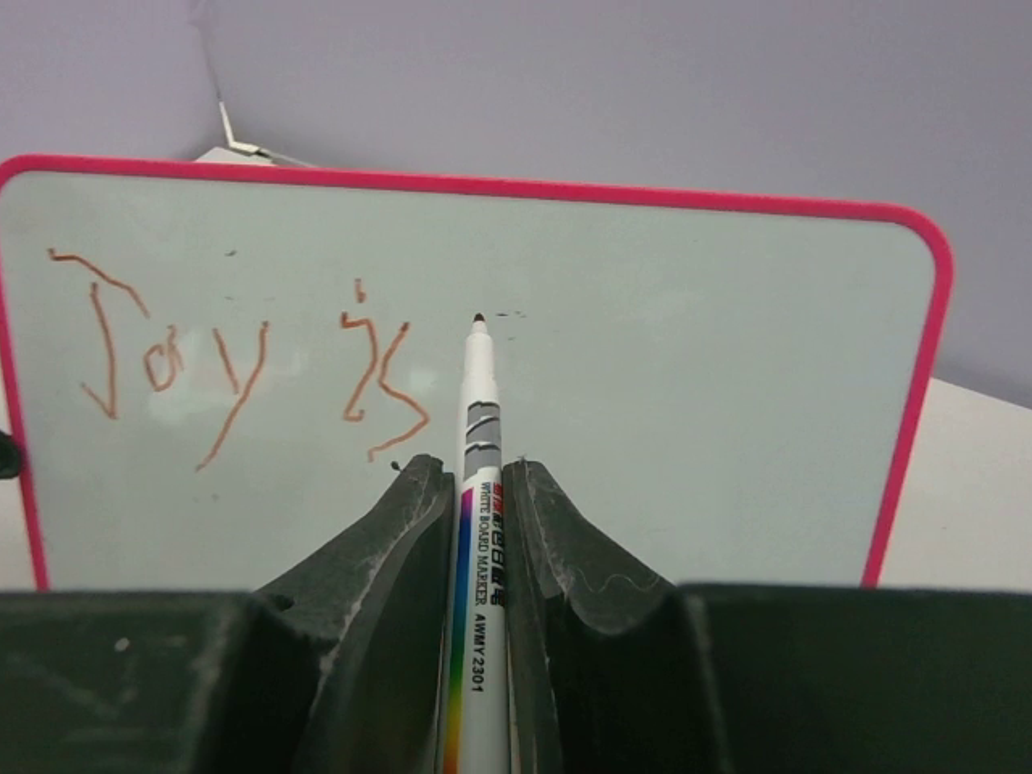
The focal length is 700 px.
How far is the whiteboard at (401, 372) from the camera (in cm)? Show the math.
Actual span ~ 35.8 cm
Opposite edges: (4, 372), (929, 372)
Apparent span = 929 - 4 = 925 px
Depth = focal length * actual span / apparent span = 700 * 35.8 / 925 = 27.1 cm
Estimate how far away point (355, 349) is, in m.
0.27
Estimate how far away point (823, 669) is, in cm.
3.0
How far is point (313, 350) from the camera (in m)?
0.27
